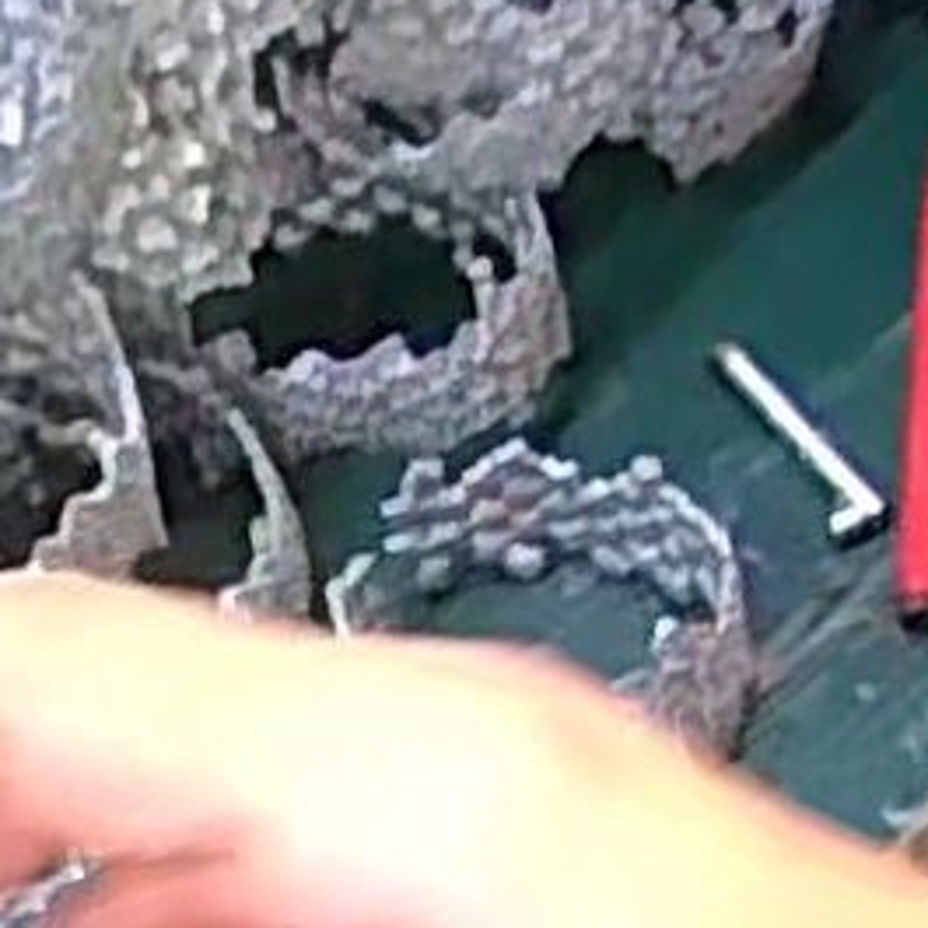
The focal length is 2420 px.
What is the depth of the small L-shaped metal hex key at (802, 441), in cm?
38.8
